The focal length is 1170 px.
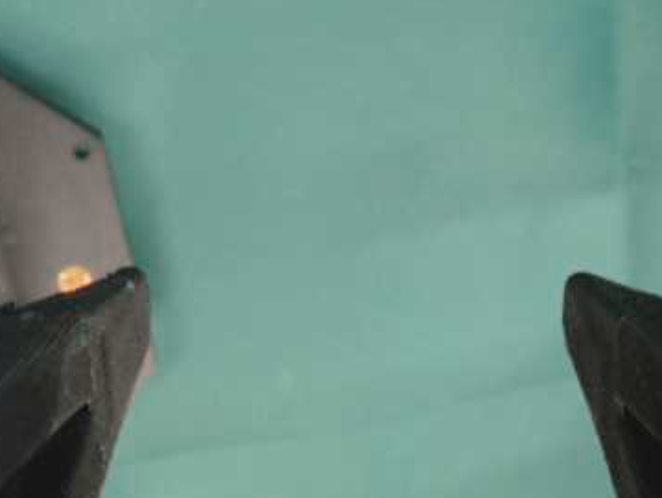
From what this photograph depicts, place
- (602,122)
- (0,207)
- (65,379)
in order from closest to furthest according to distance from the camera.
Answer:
(65,379), (0,207), (602,122)

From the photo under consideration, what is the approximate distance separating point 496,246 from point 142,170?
0.438 ft

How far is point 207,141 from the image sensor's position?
40.5 centimetres

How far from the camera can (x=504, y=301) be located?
44.8 cm

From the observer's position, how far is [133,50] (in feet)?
1.274

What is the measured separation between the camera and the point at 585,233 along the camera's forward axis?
44.1 cm

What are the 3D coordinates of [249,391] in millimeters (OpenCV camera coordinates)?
(-31, 54, 447)

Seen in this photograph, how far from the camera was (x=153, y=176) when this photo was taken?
1.334 feet

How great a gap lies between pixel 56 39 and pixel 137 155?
4.7cm

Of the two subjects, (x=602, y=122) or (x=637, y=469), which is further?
(x=602, y=122)

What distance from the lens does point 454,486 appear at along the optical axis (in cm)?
47.9

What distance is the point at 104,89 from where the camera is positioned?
392 millimetres

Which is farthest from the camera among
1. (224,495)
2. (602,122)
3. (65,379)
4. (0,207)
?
(224,495)

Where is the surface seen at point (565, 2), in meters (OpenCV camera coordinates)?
(0.081, -0.085, 0.405)

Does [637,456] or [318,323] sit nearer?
[637,456]

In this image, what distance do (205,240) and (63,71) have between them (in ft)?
0.254

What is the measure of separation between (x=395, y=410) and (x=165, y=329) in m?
0.097

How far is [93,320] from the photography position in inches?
5.55

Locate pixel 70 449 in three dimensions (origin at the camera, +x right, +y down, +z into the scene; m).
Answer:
(-0.031, 0.024, 0.141)

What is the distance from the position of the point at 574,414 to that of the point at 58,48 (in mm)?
246

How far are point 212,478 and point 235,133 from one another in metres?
0.142

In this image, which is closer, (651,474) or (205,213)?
(651,474)

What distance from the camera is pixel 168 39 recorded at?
389mm
